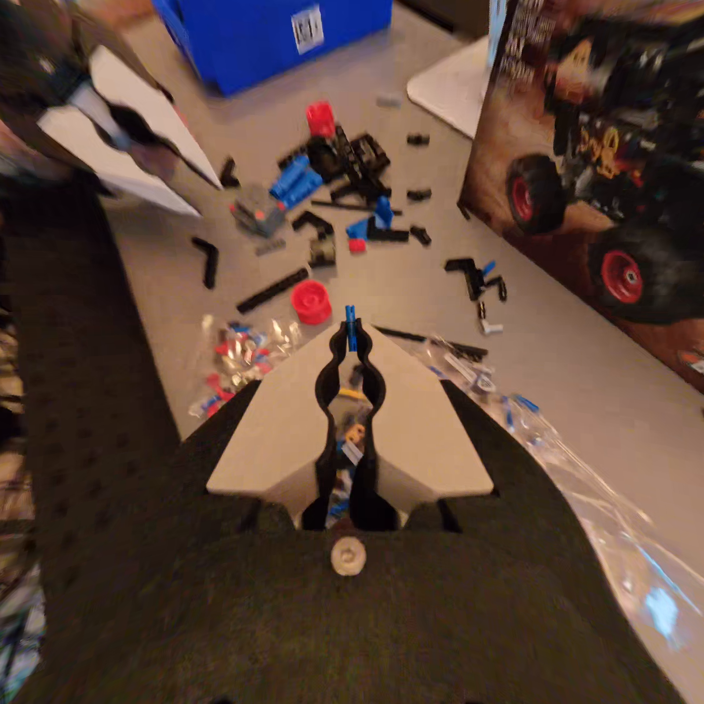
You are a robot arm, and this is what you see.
The small blue pin at (350, 323) from point (104, 10), distance in millimeters? Just the number. Answer: 796
point (76, 531) further from lens than the small blue pin at (350, 323)
Reply YES or NO. Answer: YES
Do you think point (66, 180) or point (104, 10) is closer to the camera? Answer: point (66, 180)
Work out how far point (137, 505) is from the camera's viewpoint. Give it in millimeters. Just the number. Answer: 189
Along the viewing direction, how far away is point (82, 205) in millimeters? Just the number. Answer: 314
